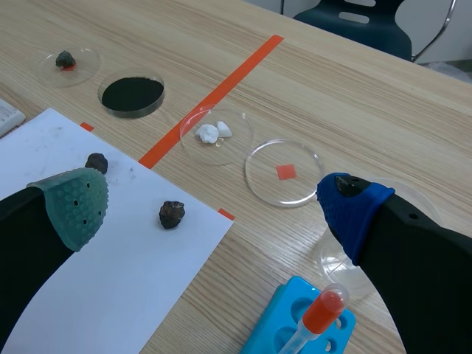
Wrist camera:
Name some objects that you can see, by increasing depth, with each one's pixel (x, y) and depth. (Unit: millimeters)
- white paper sheet: [111, 295]; 262 mm
- clear petri dish: [335, 266]; 281 mm
- dark brown rock: [171, 213]; 286 mm
- dark brown rock: [97, 161]; 319 mm
- clear petri dish: [282, 172]; 337 mm
- white chalk chunk: [207, 133]; 349 mm
- clear petri dish: [225, 151]; 352 mm
- white plastic device: [10, 117]; 352 mm
- white chalk chunk: [224, 131]; 357 mm
- black powder: [125, 94]; 393 mm
- clear petri dish: [131, 93]; 394 mm
- dark brown rock: [65, 60]; 416 mm
- clear petri dish: [88, 60]; 438 mm
- dark blue chair: [381, 32]; 987 mm

